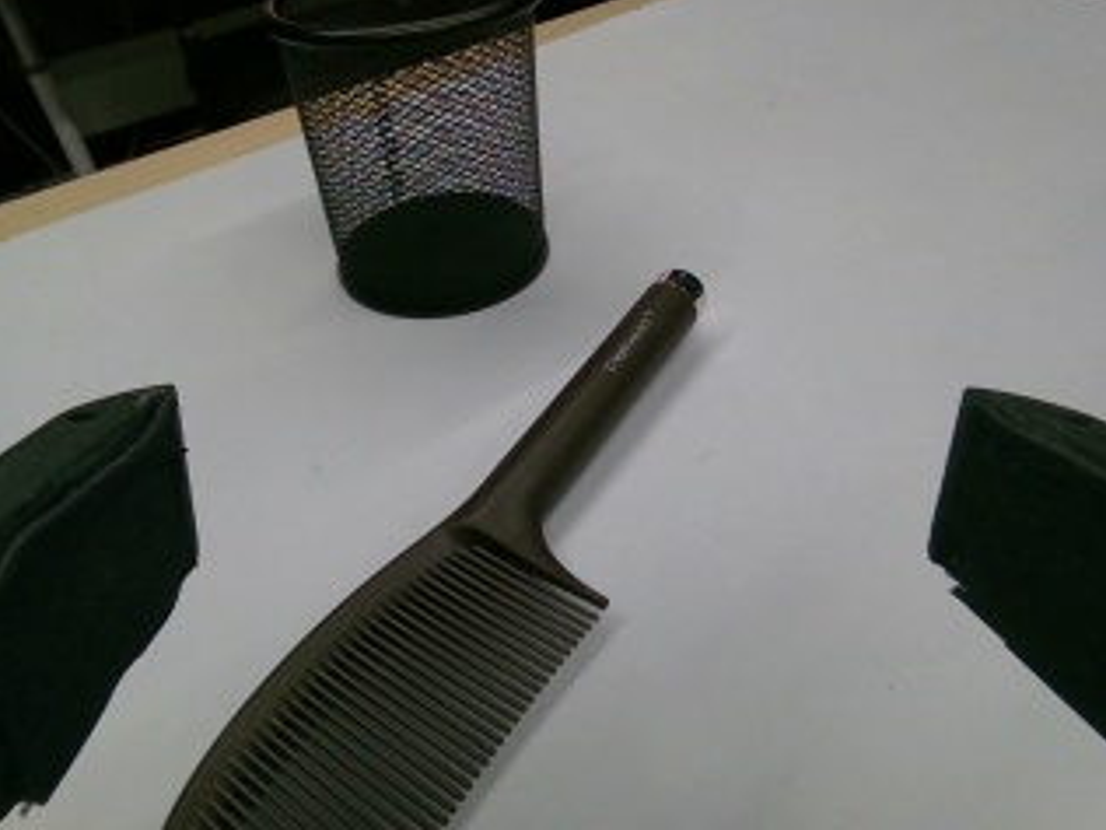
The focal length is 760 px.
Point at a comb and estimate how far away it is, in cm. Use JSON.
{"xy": [470, 635], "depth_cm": 16.9}
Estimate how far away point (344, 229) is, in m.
0.26
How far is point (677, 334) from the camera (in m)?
0.23
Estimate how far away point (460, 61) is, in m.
0.22
